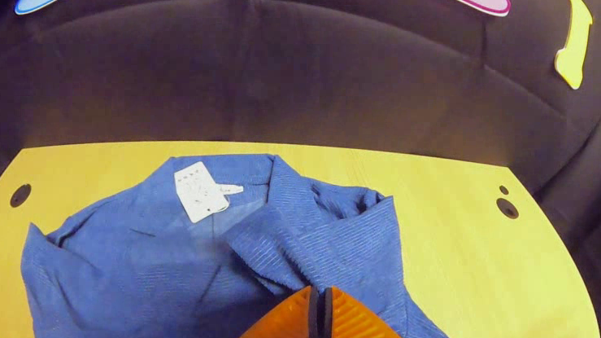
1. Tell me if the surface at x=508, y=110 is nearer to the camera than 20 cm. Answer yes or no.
no
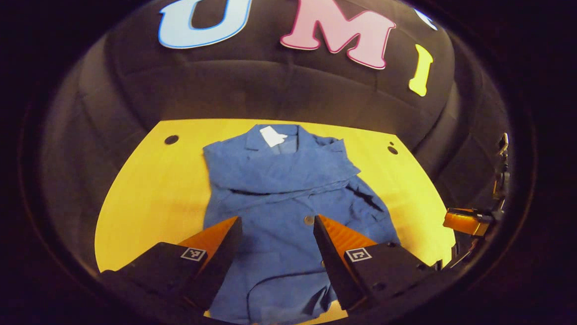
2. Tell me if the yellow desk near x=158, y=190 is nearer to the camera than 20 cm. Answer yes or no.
no
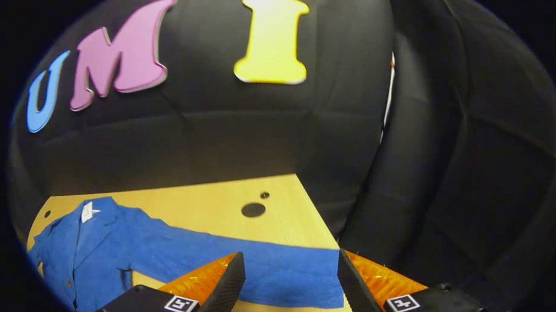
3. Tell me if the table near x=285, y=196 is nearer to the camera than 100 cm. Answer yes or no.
yes
